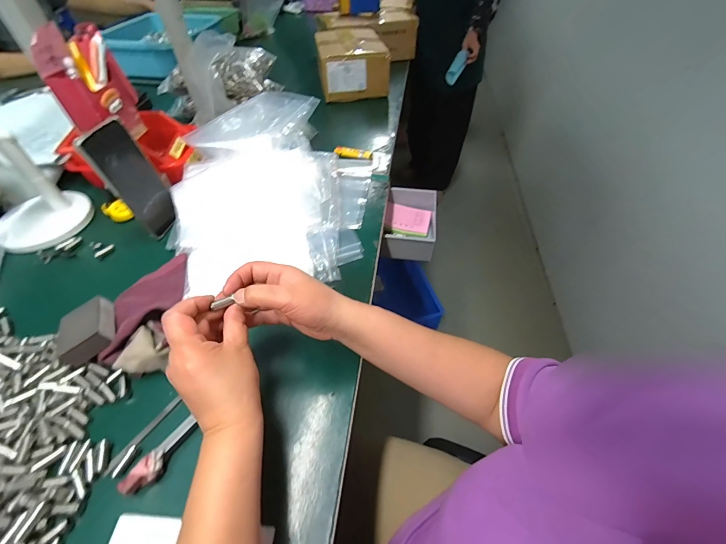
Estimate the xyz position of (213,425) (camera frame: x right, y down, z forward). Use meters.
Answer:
(-0.119, 0.122, 0.261)

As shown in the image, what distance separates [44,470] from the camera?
314 mm

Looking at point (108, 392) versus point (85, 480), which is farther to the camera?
point (108, 392)

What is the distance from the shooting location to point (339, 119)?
95.5 centimetres

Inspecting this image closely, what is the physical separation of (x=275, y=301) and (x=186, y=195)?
361mm

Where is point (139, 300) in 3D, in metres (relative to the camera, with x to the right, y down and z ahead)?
(-0.298, 0.037, 0.436)

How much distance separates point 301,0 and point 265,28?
897 mm

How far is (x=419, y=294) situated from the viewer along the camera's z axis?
1.355 meters

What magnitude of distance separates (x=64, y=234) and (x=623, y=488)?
0.785m

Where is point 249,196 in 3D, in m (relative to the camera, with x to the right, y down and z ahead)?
(-0.193, -0.129, 0.558)

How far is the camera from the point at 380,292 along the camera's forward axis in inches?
56.21

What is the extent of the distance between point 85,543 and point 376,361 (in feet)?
0.971

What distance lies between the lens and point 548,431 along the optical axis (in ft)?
0.909

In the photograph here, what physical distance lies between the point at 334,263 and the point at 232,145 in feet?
1.085

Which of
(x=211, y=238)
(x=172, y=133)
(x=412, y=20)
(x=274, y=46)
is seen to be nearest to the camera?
(x=211, y=238)

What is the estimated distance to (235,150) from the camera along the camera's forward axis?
60.7 cm

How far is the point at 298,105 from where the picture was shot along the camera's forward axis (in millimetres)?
646

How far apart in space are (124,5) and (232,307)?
180.9cm

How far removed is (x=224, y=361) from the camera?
0.893 feet

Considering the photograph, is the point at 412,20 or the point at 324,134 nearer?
the point at 324,134

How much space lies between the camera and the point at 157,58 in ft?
3.361

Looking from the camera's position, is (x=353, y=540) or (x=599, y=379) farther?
(x=353, y=540)

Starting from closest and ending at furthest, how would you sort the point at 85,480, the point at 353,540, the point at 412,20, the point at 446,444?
the point at 85,480
the point at 353,540
the point at 446,444
the point at 412,20
